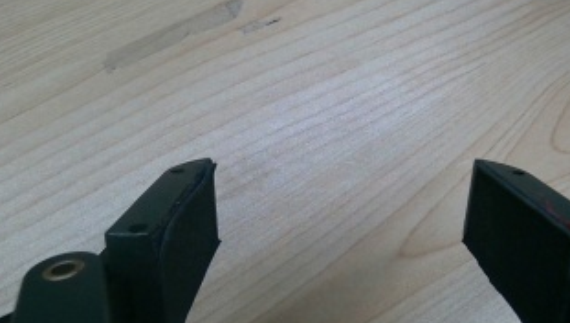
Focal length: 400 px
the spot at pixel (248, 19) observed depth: 0.169 meters
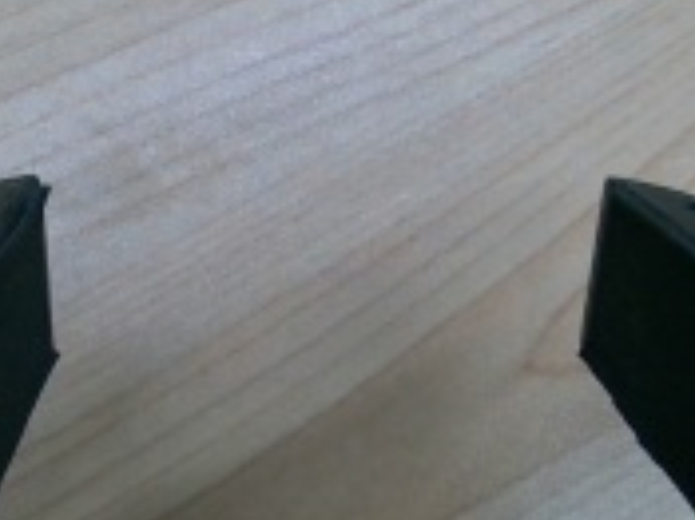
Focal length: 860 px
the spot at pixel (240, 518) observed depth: 0.115 meters
